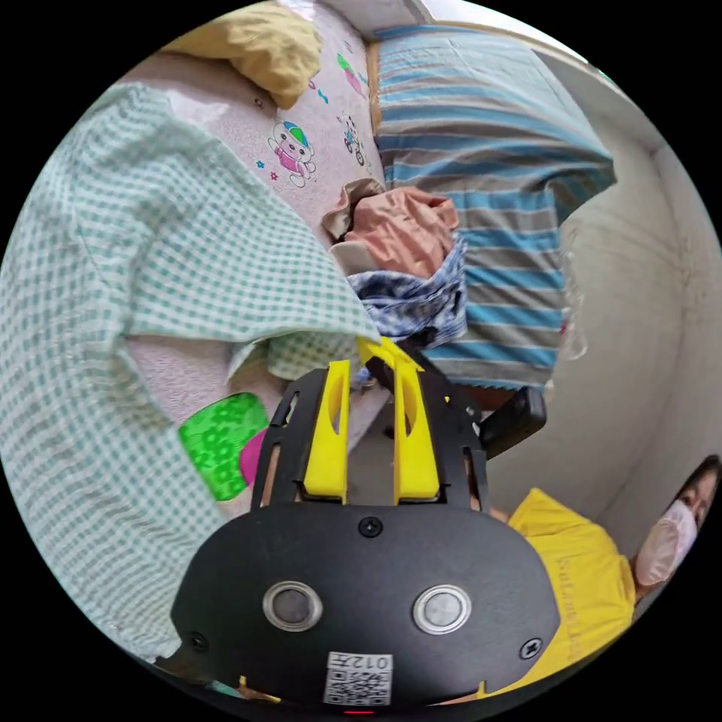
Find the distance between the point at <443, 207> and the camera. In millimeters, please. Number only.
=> 438
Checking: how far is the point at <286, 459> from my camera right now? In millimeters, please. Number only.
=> 69
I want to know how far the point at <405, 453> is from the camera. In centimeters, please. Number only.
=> 7.2
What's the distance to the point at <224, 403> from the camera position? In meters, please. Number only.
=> 0.195
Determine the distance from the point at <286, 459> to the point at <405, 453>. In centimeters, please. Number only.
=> 4.3
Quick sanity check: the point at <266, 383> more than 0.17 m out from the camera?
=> Yes
